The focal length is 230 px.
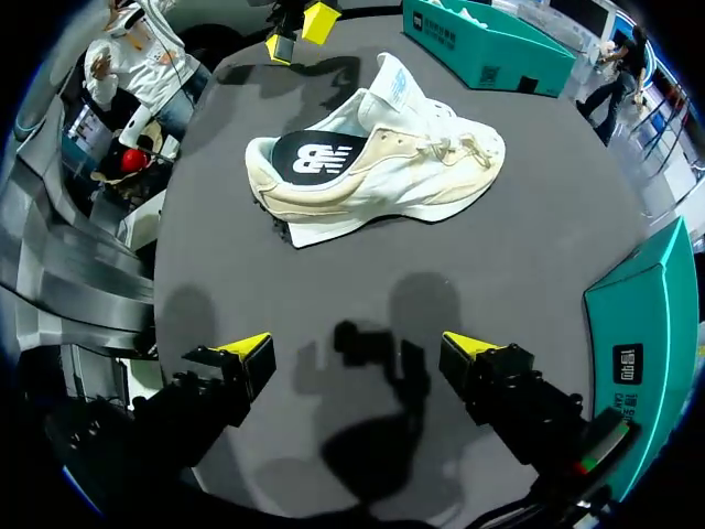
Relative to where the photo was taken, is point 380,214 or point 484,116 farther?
point 484,116

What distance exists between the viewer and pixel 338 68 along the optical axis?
0.379 m

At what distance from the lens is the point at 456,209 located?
0.788 feet

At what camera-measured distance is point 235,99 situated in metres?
0.394

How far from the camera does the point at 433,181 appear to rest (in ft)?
0.680

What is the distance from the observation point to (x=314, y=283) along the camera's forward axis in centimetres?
24.4

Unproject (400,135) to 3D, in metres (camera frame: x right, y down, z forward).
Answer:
(0.033, -0.093, 0.164)

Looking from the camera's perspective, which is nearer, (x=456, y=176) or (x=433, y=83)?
(x=456, y=176)

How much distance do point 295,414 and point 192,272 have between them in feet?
0.756

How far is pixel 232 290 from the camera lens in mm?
252

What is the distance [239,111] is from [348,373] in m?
0.499

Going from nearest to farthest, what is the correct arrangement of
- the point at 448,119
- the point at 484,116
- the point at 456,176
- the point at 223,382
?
the point at 223,382 → the point at 448,119 → the point at 456,176 → the point at 484,116

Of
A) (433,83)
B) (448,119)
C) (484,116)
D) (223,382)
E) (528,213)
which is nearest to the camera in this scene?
(223,382)

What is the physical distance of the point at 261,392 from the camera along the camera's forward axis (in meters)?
0.211

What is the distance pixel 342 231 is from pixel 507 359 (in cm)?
20.5

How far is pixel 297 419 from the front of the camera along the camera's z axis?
198mm

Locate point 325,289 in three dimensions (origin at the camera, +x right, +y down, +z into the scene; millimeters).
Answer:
(-34, 37, 241)

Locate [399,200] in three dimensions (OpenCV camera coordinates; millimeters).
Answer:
(40, -52, 217)

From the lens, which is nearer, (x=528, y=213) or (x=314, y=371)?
(x=314, y=371)

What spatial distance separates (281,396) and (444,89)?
52.4cm

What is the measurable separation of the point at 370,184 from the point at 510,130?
29.7 centimetres

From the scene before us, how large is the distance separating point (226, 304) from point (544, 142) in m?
0.546

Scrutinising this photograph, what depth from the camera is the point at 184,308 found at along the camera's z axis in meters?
0.252
